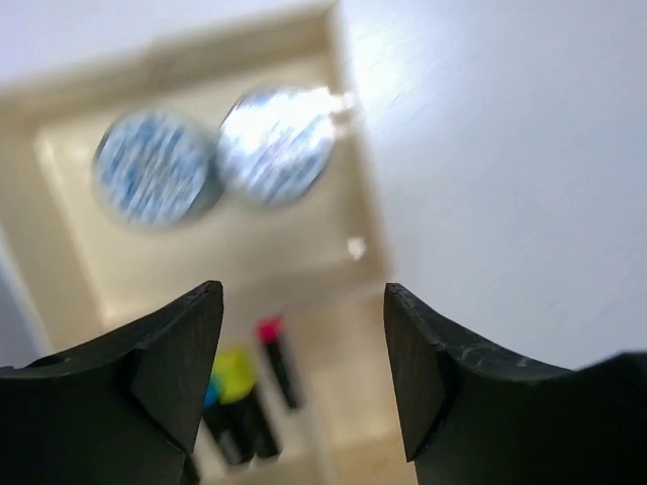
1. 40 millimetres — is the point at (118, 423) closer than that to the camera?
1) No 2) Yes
1
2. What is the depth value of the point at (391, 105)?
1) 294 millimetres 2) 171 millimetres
1
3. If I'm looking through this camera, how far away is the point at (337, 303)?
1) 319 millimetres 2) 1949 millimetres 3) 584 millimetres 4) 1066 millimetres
1
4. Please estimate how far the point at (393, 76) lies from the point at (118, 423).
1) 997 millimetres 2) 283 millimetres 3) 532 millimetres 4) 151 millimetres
2
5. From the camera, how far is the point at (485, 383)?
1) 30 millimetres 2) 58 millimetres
2
